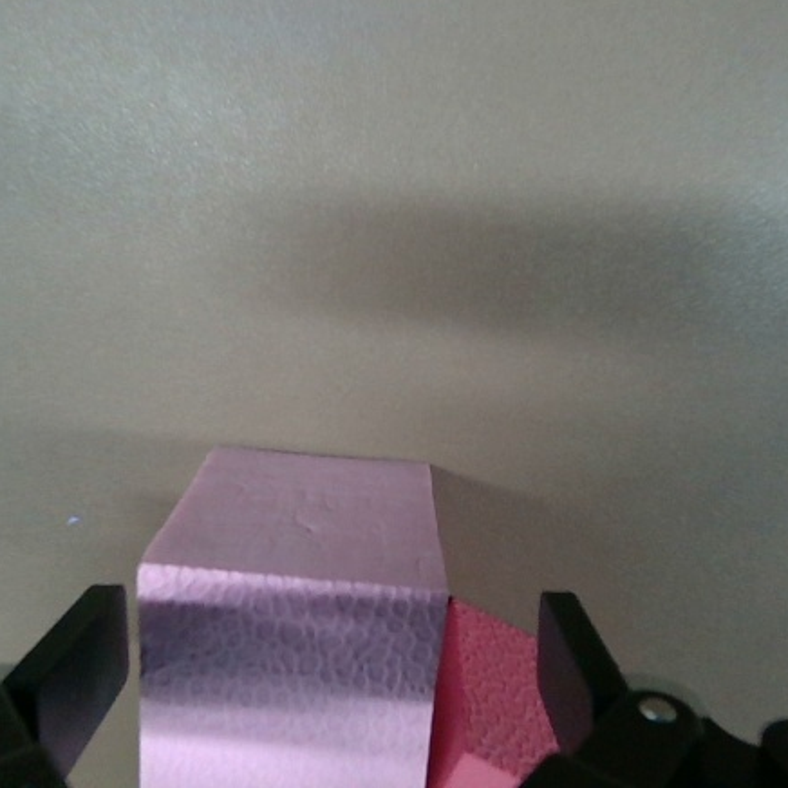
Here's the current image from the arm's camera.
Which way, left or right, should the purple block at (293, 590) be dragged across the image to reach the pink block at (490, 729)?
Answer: right
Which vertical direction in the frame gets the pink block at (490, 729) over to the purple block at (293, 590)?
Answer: up
